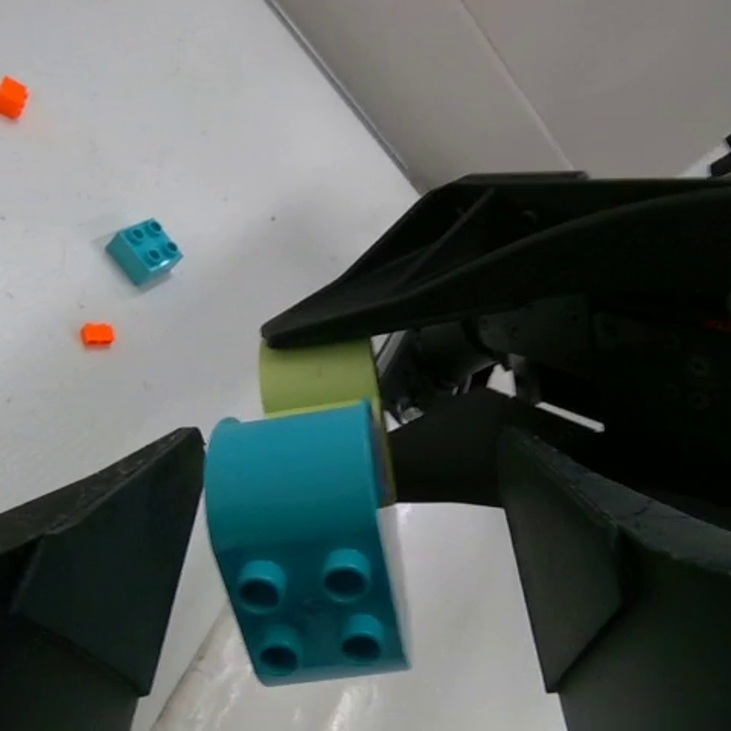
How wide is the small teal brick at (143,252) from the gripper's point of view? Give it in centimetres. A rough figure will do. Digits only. 4
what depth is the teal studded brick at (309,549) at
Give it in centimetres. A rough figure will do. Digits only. 11
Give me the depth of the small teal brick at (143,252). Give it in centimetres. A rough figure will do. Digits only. 37
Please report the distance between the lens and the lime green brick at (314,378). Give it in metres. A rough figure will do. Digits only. 0.16
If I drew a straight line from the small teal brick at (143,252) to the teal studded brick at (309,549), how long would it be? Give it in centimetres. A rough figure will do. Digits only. 31
